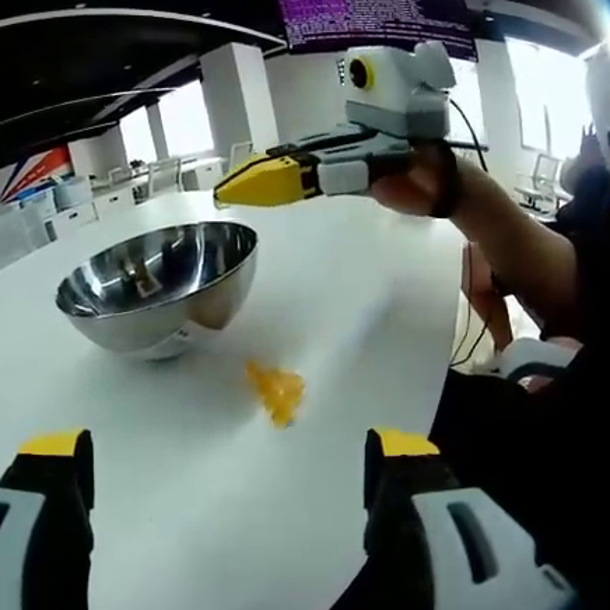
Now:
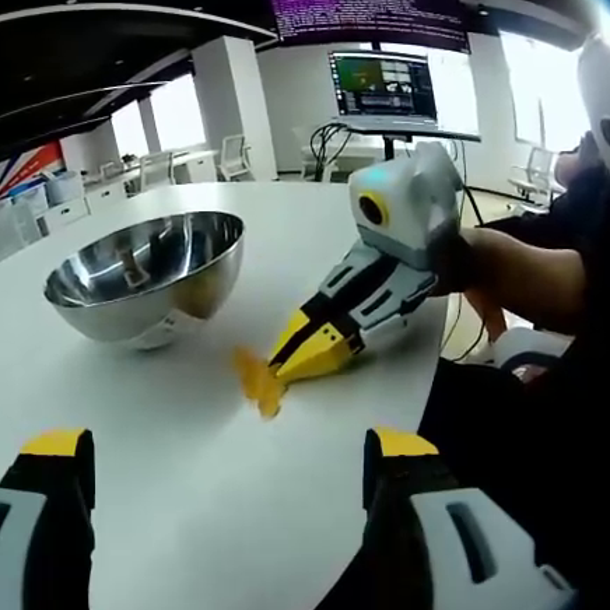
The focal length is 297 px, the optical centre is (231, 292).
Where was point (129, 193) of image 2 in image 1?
[137, 199]
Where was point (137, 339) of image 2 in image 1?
[150, 349]
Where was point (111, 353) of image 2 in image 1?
[123, 362]
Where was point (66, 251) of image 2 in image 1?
[77, 258]
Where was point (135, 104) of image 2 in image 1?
[143, 110]
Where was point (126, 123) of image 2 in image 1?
[134, 129]
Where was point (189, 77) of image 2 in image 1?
[197, 84]
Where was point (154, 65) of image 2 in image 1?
[162, 71]
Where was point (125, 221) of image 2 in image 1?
[135, 229]
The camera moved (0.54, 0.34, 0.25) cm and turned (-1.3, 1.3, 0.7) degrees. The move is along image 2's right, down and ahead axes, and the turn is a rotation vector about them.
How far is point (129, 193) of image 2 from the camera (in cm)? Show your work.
Match in image 1: (137, 199)
Lens distortion: too large to triangulate
Depth by eye ≈ 249.0 cm
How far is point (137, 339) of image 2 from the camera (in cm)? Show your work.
Match in image 1: (150, 349)
Lens distortion: small
Corrected for the turn = (150, 349) rotated by (1.3, -1.3, -0.7) degrees = (144, 343)
Disparity in x = 144 - 137 = 7 px, too small to triangulate
Depth by eye ≈ 21.6 cm
